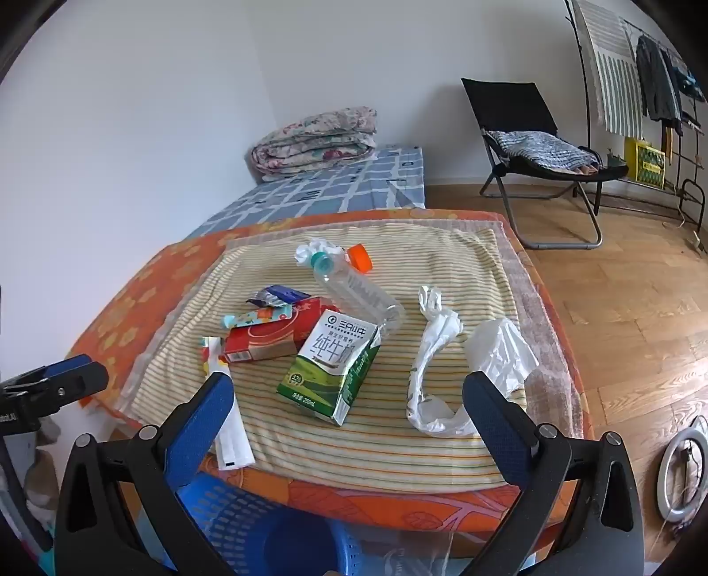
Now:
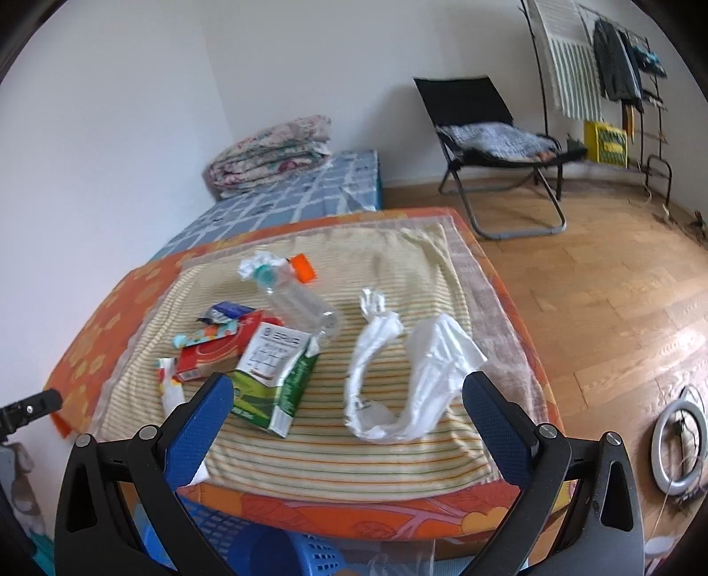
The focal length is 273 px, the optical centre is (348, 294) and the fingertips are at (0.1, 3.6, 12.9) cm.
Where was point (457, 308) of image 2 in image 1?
[508, 312]
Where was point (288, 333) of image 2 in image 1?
[354, 323]
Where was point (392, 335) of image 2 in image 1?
[454, 334]
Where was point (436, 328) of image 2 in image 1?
[499, 331]
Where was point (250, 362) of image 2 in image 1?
[313, 349]
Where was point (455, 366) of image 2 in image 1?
[513, 368]
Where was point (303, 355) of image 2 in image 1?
[368, 345]
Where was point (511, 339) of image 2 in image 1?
[556, 348]
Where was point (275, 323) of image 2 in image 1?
[338, 311]
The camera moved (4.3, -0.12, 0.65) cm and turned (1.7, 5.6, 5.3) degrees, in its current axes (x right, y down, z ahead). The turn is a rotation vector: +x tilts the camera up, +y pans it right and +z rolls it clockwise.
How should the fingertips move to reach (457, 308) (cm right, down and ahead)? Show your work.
Match in image 1: (508, 312)
Lens distortion: too large to triangulate
Depth ≈ 32.8 cm
Right of the camera ≈ 13.9 cm
Down from the camera ≈ 1.7 cm
From the fingertips = (right, down, depth) - fingertips = (13.9, 1.7, 32.8) - (0.1, 3.6, 12.9) = (13.8, -1.9, 19.9) cm
Between the fingers? no
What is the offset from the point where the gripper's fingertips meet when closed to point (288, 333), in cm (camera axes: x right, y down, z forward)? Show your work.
Match in image 1: (354, 323)
Lens distortion: small
Without the rotation = (354, 323) rotated by (-1.7, -5.6, -5.3) degrees = (330, 332)
Disparity in x = 330 - 288 = 42 px
Pixels from centre = 330 - 348 = -18 px
Depth = (focal length · move right - pixels from centre · move ahead) / disparity = (273 · 4.3 - (-18) · 0.65) / 42 = (1173.9 - (-11.7)) / 42 = 1185.6 / 42 = 28.2 cm
Right of the camera ≈ -6.3 cm
Down from the camera ≈ 4.1 cm
From the fingertips = (right, down, depth) - fingertips = (-6.3, 4.1, 28.2) - (0.1, 3.6, 12.9) = (-6.4, 0.5, 15.3) cm
Between the fingers? no
